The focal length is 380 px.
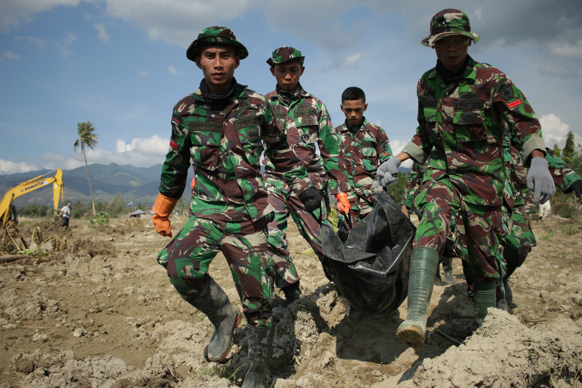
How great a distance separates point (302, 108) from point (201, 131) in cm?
200

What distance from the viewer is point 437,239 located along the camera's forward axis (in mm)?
2355

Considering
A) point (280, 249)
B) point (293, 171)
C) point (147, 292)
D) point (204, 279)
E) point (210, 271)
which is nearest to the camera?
point (204, 279)

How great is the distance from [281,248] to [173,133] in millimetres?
1601

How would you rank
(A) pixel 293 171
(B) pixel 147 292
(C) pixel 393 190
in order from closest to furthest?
(A) pixel 293 171, (B) pixel 147 292, (C) pixel 393 190

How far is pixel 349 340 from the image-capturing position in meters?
3.31

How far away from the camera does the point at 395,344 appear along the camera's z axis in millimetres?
3172

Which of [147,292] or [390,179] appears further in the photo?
[147,292]

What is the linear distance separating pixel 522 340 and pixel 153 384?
2.25m

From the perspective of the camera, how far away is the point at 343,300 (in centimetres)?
381

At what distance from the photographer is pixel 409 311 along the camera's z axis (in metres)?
2.11

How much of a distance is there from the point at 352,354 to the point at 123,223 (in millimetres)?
14967

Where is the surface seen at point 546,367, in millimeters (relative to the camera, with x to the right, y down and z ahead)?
(1348, 916, 2023)

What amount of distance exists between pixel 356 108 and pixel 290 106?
167 centimetres

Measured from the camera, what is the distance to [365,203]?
5.52 m

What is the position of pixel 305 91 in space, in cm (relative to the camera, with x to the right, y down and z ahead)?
(16, -119, 446)

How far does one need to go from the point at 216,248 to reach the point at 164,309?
7.09 feet

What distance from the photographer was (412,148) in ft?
9.91

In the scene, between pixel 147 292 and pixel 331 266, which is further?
pixel 147 292

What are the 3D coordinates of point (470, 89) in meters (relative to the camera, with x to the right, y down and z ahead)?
(1.23, -0.72, 2.65)

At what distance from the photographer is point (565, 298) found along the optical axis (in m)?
4.54

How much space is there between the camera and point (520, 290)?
5020mm

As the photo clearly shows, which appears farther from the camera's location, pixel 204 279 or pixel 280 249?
pixel 280 249
